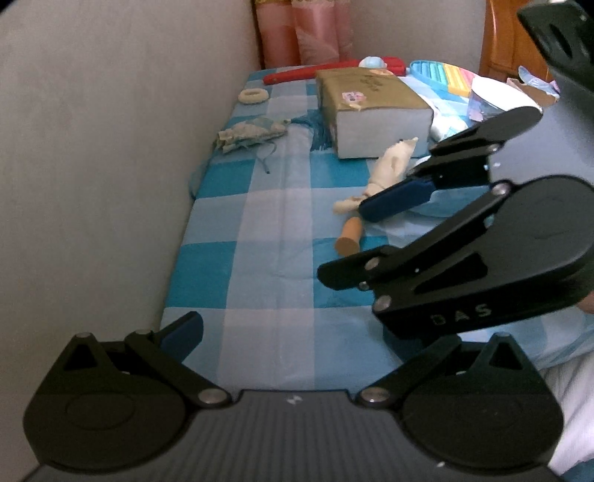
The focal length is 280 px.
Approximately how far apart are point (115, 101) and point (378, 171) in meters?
0.191

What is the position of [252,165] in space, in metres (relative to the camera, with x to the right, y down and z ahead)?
(-0.041, -0.080, 0.262)

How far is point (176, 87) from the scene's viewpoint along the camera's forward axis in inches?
7.77

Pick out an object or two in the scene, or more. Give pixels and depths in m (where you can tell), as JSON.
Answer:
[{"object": "wall", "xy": [111, 148], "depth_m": 0.126}, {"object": "red toy wrench", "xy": [299, 75], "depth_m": 0.411}, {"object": "rainbow pop toy", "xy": [445, 74], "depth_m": 0.409}, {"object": "cream ring", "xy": [253, 95]}, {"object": "jar", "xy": [489, 96], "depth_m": 0.220}]

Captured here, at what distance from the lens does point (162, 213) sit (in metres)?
0.189

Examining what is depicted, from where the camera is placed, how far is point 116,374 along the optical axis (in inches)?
2.34

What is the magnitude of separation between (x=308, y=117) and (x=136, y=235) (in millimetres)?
245

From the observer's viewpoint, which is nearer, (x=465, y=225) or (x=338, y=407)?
(x=338, y=407)

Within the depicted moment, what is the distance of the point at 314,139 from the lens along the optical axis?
0.280m

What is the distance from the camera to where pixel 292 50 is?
0.544 metres

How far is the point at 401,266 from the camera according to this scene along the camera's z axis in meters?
0.096

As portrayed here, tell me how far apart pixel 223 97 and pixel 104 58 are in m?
0.242

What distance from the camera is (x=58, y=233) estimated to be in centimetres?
9.0

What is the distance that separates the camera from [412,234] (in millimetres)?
191

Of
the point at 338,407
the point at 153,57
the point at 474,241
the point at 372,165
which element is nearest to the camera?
the point at 338,407

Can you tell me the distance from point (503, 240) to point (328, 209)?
0.156 meters

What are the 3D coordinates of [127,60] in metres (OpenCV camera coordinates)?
(-0.107, -0.120, 0.123)

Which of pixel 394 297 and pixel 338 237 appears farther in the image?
pixel 338 237
